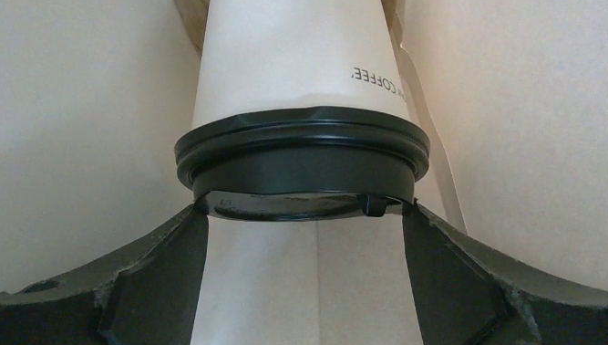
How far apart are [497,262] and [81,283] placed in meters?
0.087

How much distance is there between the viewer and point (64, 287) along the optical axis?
2.81 inches

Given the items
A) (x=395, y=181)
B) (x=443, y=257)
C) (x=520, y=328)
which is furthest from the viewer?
(x=395, y=181)

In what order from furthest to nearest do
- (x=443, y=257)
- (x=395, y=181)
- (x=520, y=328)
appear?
(x=395, y=181) > (x=443, y=257) > (x=520, y=328)

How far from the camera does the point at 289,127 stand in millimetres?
114

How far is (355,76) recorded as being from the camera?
0.133 m

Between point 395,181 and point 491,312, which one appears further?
point 395,181

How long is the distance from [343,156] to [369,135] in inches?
0.41

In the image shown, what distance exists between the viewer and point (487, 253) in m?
0.096

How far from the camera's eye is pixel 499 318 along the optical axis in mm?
74

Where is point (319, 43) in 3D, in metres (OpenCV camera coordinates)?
(0.005, -0.045, 0.135)

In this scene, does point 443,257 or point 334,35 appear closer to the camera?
point 443,257

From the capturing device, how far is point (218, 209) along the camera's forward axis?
0.148m

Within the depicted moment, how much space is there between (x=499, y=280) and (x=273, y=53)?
0.098m

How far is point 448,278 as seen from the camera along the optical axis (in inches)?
3.97

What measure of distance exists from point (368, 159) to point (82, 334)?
0.086m

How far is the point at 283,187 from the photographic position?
0.116 m

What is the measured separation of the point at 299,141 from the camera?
11.6 cm

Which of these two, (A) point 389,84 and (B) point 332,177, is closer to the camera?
(B) point 332,177

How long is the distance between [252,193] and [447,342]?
0.068m

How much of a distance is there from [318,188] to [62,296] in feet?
0.227

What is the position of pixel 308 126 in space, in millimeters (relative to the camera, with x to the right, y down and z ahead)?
(1, -13, 114)

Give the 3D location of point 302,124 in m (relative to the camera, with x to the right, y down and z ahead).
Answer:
(0.000, -0.014, 0.114)
